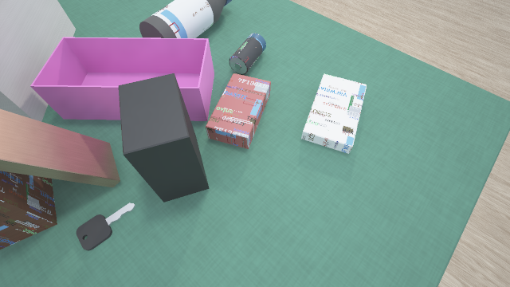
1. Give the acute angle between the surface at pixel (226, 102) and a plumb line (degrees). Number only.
90
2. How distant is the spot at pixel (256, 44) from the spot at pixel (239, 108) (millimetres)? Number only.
101
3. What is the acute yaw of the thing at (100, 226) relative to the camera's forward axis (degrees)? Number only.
50
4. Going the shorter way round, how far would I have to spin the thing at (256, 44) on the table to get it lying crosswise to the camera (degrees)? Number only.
62
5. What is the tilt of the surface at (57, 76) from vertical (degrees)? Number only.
0
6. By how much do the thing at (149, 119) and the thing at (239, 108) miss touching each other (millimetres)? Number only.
12
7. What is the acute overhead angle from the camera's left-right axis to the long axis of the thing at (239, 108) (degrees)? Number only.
72
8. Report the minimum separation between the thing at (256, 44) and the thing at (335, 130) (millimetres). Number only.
82
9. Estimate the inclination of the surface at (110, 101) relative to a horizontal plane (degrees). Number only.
90
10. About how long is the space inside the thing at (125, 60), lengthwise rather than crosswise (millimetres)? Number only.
156
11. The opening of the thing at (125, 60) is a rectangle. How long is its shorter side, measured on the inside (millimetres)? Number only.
71
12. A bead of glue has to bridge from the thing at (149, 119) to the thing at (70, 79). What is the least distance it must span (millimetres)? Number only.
20
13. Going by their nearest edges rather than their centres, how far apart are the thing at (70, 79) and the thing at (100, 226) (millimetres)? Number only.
94
